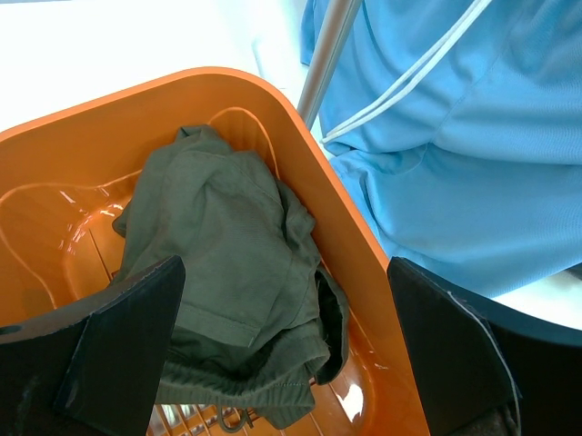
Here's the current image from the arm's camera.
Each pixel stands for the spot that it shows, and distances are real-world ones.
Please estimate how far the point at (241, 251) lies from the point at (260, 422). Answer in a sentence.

The Euclidean distance from the point at (241, 251) to the point at (260, 422) measures 18.7 centimeters.

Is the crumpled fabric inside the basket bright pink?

No, the fabric inside the basket is a dark greyish green.

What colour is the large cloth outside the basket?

The cloth outside the basket is light blue.

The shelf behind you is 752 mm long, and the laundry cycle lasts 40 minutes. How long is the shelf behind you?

752 mm

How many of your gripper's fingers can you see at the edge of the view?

I can see two gripper fingers.

